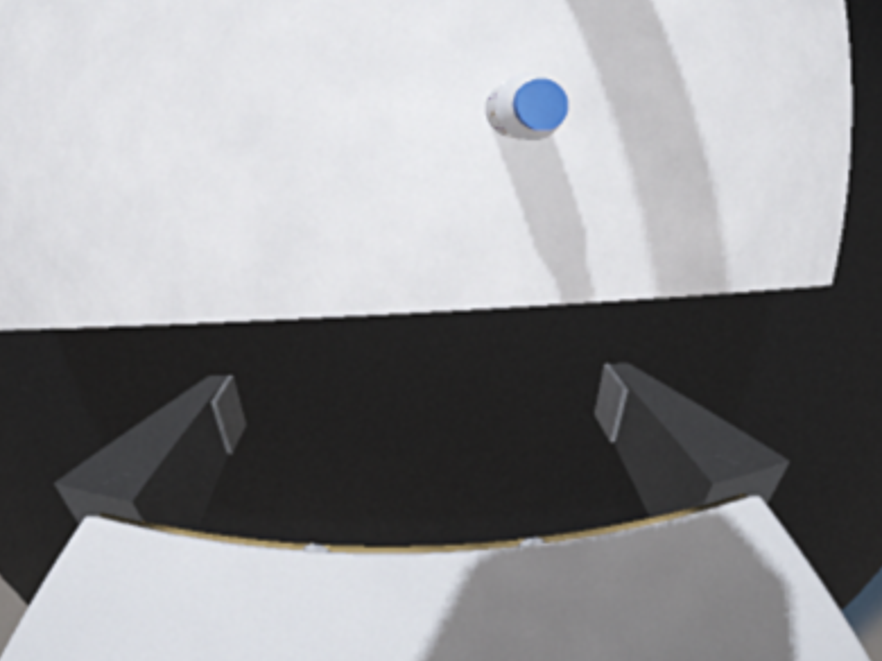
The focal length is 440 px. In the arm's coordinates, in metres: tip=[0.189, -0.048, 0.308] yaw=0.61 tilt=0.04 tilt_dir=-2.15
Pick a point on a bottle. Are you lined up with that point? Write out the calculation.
Bottle: at (530, 107)
Where the gripper would land: (426, 221)
Error right in the image ≈ 0.059 m
Error up in the image ≈ 0.084 m
Image right, in the arm's axes = (cos(yaw), sin(yaw)) = (cos(0.61), sin(0.61)) = (0.820, 0.573)
Image up, in the arm's axes = (-sin(yaw), cos(yaw)) = (-0.573, 0.820)
Move = error right × image right + error up × image up = 0.059 × (0.820, 0.573) + 0.084 × (-0.573, 0.820) = (0.000, 0.103) m
Goal = tip + move = (0.189, -0.048) + (0.000, 0.103) = (0.189, 0.055) m
Distance to move = √(0.000² + 0.103²) = 0.103 m
Lined up (within 0.02 m)? 0.103 ≥ 0.02, so no
